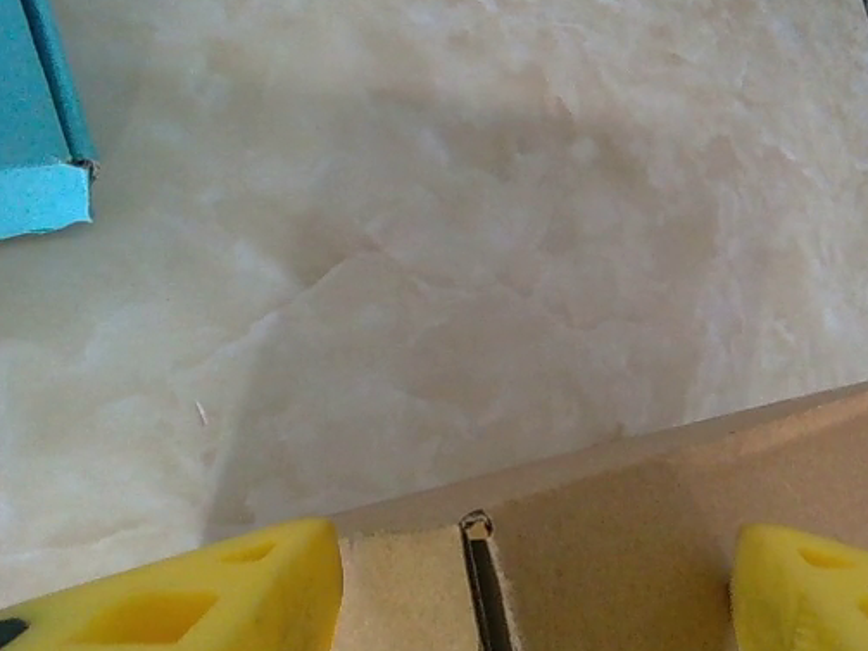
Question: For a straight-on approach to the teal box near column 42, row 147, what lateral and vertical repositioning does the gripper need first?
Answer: You point straight at the teal box after moving 0.119 m left and 0.036 m up.

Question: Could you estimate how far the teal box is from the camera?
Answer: From the lens, the teal box is about 0.161 m away.

